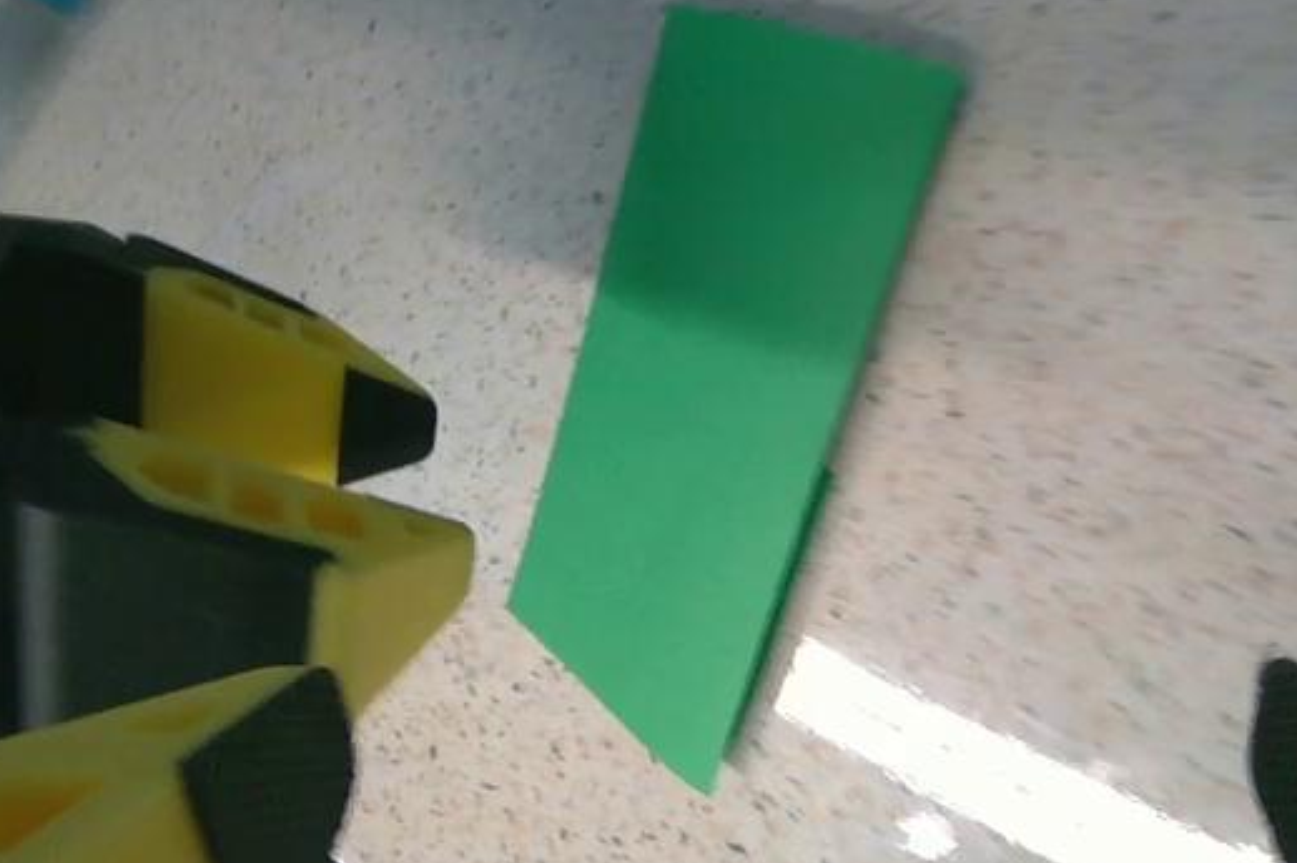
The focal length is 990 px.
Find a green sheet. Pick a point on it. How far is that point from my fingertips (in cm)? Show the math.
Where the fingertips would meet: pixel (803, 716), depth ≈ 9.3 cm
Green sheet: pixel (788, 146), depth ≈ 25.5 cm
Forward = object depth − fingertip depth = 25.5 − 9.3 = 16.2 cm
Right of the fingertips ≈ -0.1 cm
Down from the fingertips ≈ -8.8 cm
Straight-line distance = √(forward² + right² + down²) = √(16.2² + (-0.1)² + (-8.8)²) = 18.4 cm
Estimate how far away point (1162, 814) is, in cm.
20.1
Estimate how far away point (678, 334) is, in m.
0.274
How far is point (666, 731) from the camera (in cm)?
27.1
